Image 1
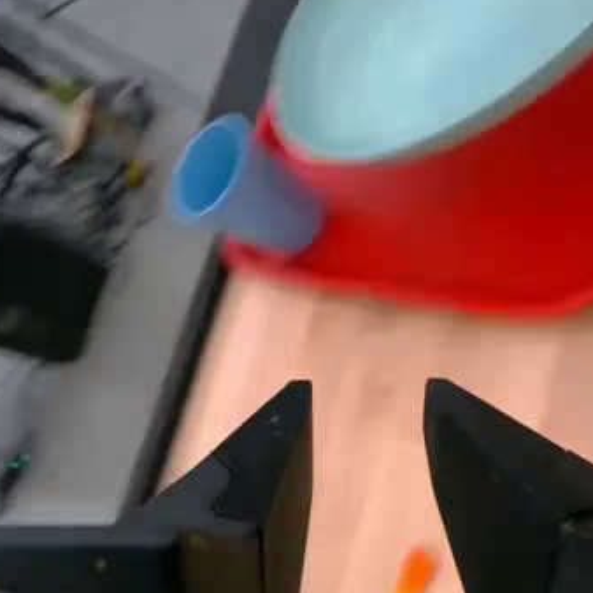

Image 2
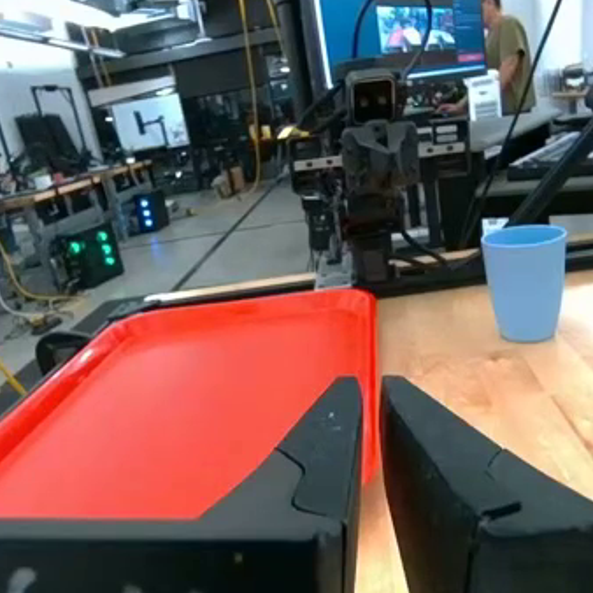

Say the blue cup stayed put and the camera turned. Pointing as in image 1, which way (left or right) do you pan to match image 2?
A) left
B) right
A

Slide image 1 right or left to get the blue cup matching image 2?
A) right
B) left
A

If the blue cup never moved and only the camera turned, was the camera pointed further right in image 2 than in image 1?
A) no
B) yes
A

